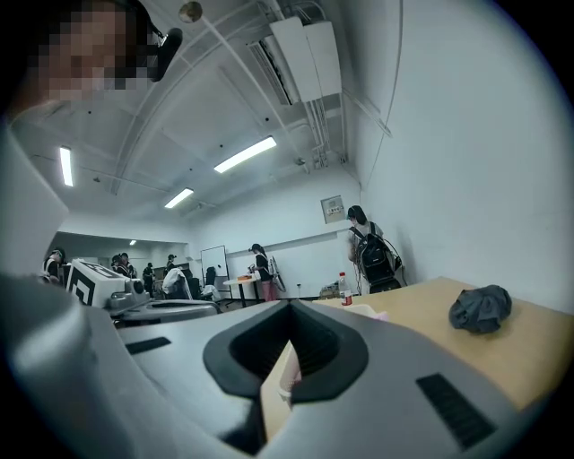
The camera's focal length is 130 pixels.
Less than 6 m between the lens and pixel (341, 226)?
Yes
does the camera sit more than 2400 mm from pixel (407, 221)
No
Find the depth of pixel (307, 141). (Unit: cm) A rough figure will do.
242
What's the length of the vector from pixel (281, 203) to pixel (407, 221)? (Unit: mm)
2686
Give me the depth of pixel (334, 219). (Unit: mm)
2886
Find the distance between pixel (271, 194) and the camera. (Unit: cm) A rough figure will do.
345
